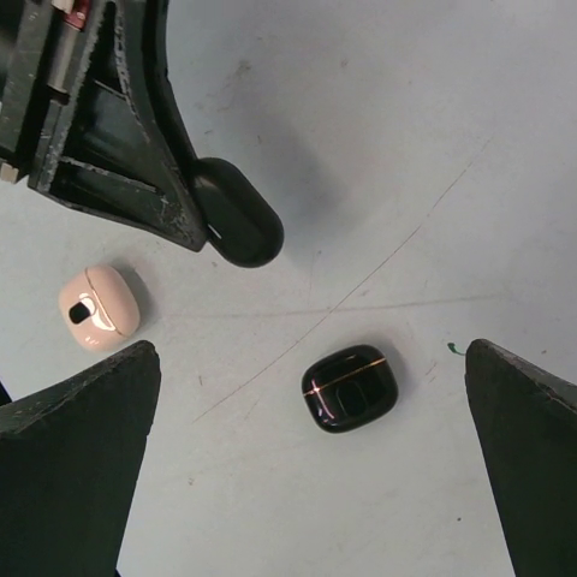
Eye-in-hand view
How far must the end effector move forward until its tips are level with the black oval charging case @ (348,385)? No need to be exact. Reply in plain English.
7cm more.
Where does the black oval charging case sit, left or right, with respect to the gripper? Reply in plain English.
It's right for the black oval charging case.
